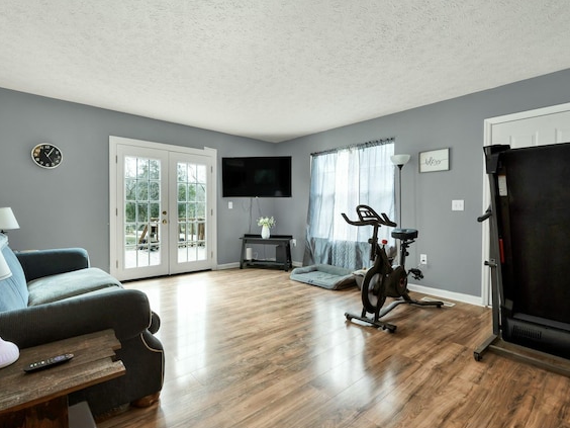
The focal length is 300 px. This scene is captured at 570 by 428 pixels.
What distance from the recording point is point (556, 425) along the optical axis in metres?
1.55

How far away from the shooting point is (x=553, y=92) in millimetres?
3035

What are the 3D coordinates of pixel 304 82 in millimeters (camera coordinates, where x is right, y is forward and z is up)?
(207, 3232, 1393)

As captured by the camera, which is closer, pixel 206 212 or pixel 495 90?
pixel 495 90

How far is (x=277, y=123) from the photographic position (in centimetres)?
481

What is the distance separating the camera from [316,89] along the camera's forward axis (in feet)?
11.2

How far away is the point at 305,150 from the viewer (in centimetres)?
557

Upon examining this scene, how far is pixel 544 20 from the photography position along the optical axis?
2190mm

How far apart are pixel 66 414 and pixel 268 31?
2.50m

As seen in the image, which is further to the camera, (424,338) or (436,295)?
(436,295)

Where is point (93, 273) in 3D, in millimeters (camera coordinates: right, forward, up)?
(-1665, 2611, -518)

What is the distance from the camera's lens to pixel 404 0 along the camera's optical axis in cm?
197

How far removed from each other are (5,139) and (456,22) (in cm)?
460

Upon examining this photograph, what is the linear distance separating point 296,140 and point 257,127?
99cm

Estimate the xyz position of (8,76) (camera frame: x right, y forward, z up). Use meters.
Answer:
(-2.83, 3.06, 1.41)

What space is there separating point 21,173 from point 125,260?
162cm

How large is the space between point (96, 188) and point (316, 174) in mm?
3370

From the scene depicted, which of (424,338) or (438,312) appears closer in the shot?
(424,338)

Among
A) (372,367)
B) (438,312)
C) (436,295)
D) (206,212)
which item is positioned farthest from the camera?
(206,212)

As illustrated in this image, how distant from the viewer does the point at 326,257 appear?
5105 mm

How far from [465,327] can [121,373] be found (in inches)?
114

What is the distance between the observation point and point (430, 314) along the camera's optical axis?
10.5 feet

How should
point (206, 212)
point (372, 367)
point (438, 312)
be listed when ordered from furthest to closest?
point (206, 212), point (438, 312), point (372, 367)
